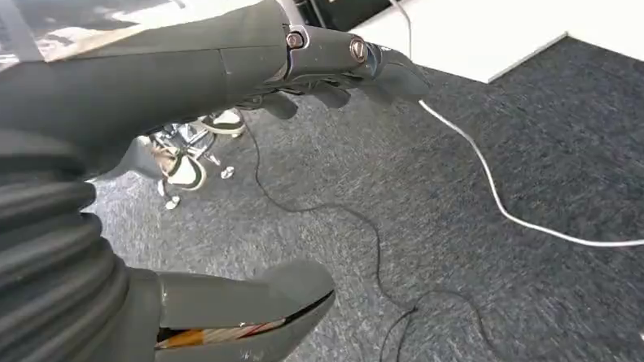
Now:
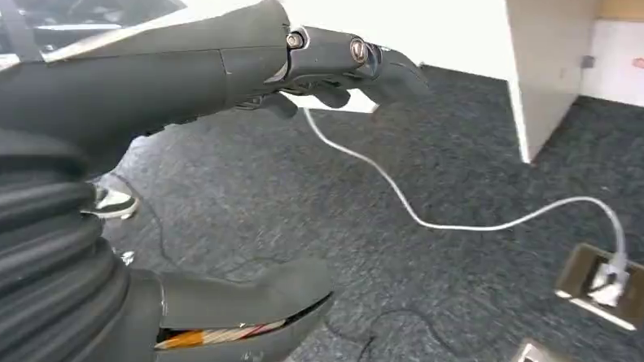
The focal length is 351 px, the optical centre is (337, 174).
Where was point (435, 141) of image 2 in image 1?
[550, 129]
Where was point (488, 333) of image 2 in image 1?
[540, 348]
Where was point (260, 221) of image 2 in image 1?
[344, 169]
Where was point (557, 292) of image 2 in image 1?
[643, 336]
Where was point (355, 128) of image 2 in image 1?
[464, 96]
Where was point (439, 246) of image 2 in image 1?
[516, 242]
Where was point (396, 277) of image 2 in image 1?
[460, 260]
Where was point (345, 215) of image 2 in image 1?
[426, 184]
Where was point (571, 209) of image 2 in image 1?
out of view
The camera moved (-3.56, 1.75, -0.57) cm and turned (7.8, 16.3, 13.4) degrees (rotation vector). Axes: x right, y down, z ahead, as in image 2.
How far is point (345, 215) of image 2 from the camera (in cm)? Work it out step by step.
Match in image 1: (426, 184)
Lens distortion: small
Corrected for the turn = (426, 184) rotated by (-7.8, -16.3, -13.4) degrees = (331, 222)
Parallax in x = 331 − 345 = -14 px
Pixels from centre = 331 − 337 = -6 px
Depth = (focal length × move right − pixels from centre × move ahead) ÷ parallax = (351 × (-3.56) − (-6) × (-0.57)) ÷ (-14) = (-1249.56 − 3.42) ÷ (-14) = -1252.98 ÷ (-14) = 89.5 cm
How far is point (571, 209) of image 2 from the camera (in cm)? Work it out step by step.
Match in image 1: out of view, so can't triangulate
Depth ≈ 74.1 cm
